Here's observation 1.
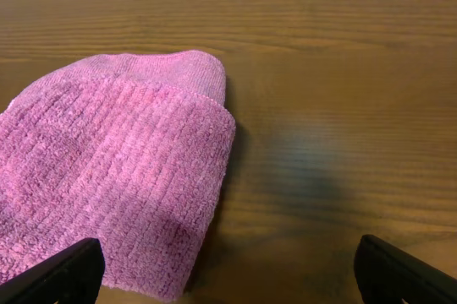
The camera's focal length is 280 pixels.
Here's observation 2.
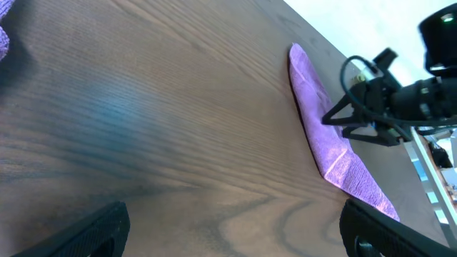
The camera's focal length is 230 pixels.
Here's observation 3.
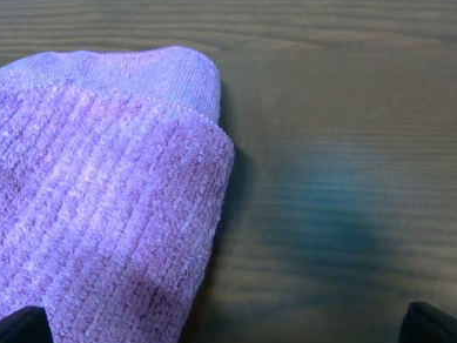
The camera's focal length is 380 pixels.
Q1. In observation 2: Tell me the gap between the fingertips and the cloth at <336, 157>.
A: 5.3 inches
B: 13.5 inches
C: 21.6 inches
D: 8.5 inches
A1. B

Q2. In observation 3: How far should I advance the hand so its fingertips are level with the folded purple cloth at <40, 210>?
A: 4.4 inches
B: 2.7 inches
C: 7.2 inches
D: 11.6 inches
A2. B

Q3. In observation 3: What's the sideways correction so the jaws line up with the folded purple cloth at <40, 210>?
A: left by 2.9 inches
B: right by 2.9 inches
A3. A

